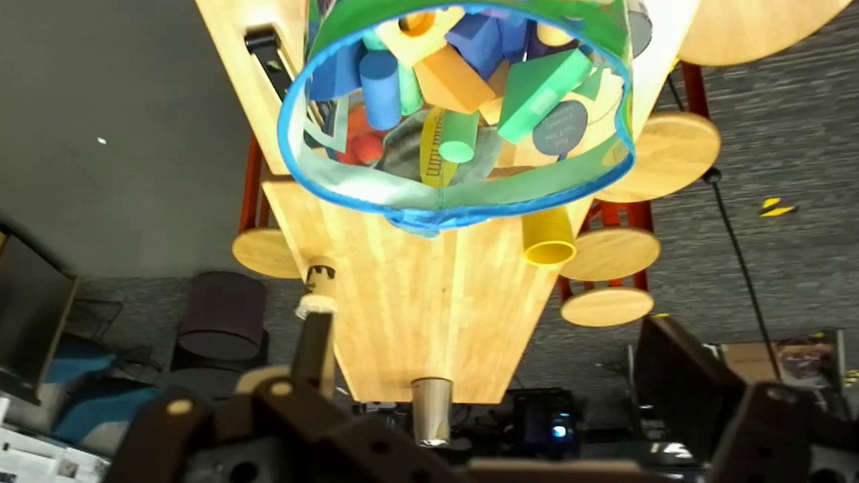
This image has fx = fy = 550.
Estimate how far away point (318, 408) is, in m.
0.11
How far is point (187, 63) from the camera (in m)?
2.10
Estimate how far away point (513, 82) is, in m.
0.57
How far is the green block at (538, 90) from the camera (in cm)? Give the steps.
Actual span ≈ 6.0 cm
Opposite edges: (513, 65), (554, 106)
Span in the image = √((554 - 513)² + (106 - 65)²) = 58 px
Depth = focal length × actual span / span in the image = 550 × 6.0 / 58 = 56.9 cm
